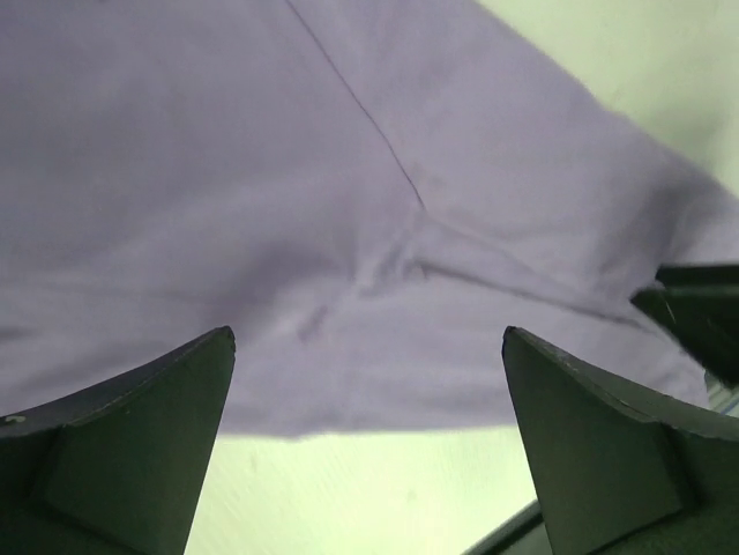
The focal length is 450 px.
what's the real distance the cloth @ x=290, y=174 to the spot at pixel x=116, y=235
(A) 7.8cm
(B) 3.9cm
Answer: (A)
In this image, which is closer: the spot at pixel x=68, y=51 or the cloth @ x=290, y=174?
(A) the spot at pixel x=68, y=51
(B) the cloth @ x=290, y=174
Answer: (A)
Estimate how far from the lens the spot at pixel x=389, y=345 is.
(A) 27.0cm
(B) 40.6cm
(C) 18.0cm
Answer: (A)
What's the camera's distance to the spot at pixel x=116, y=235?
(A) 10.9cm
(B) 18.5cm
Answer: (B)
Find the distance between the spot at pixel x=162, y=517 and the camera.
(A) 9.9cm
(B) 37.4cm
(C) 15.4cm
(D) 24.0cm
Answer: (A)
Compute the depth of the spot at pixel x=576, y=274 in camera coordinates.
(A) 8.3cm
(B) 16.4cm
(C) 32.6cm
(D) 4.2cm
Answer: (C)
